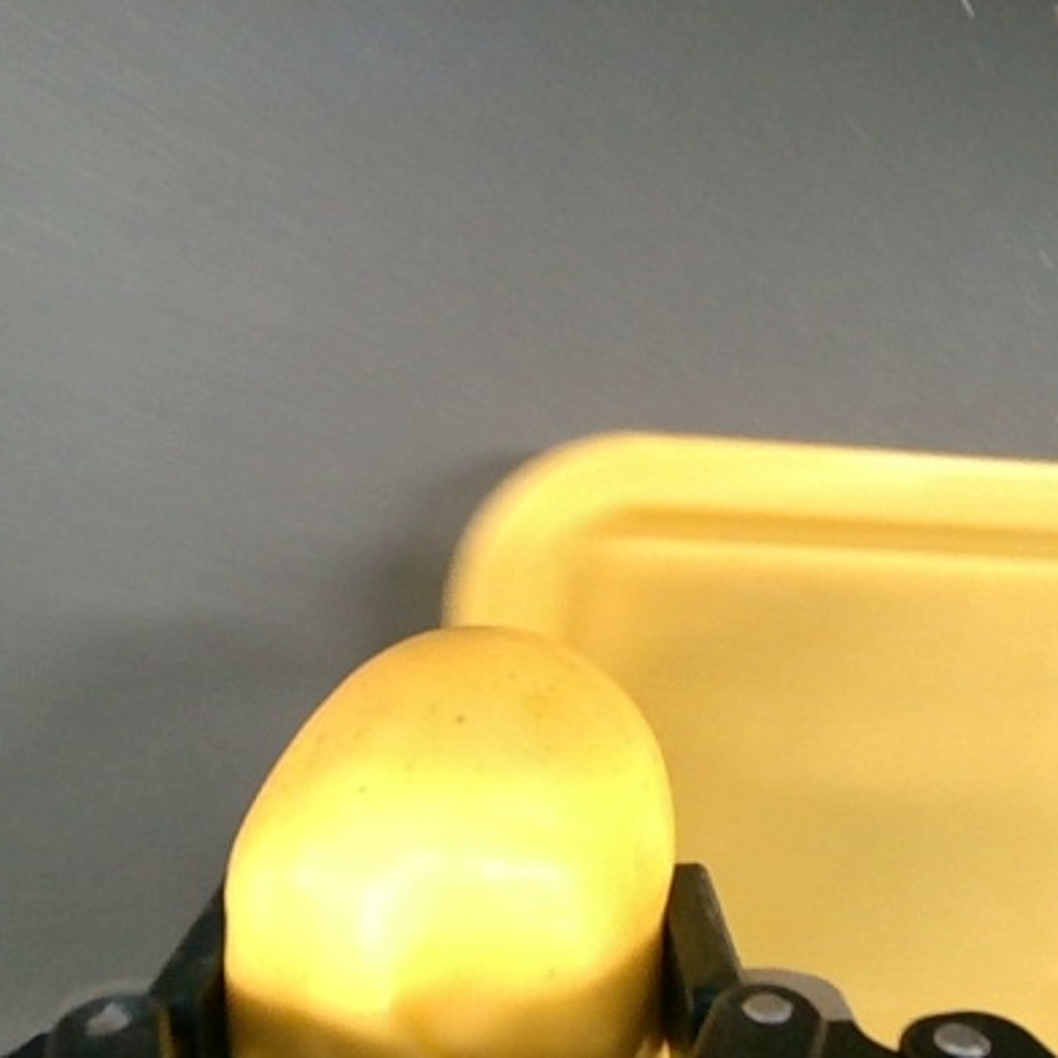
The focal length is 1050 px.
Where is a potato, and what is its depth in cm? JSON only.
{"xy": [457, 846], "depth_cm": 12.5}
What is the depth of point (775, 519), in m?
0.222
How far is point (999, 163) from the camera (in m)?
0.237
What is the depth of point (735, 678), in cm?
24.1
